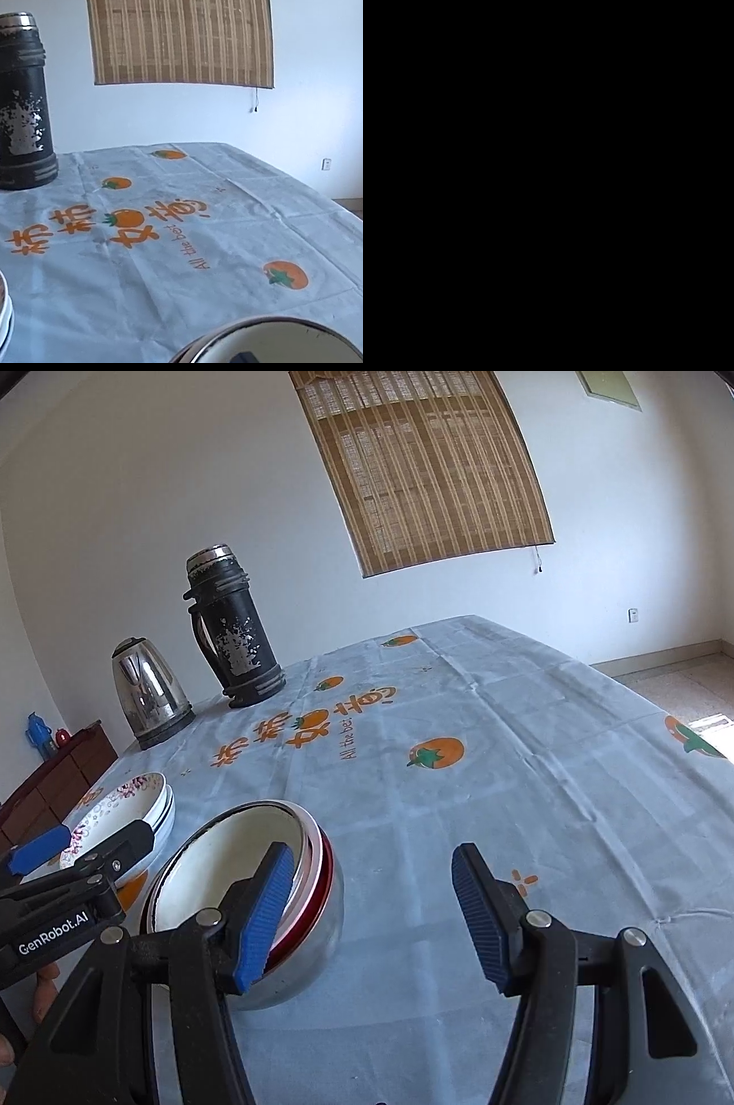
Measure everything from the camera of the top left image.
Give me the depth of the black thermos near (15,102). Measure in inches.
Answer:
19.9 in
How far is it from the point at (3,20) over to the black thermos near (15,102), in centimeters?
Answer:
16.0 cm
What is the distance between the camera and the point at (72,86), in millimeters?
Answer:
1750 mm
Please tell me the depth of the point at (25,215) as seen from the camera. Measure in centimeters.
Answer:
44.2 cm
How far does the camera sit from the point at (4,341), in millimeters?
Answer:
176 mm
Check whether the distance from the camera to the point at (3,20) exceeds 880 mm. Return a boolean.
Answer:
false
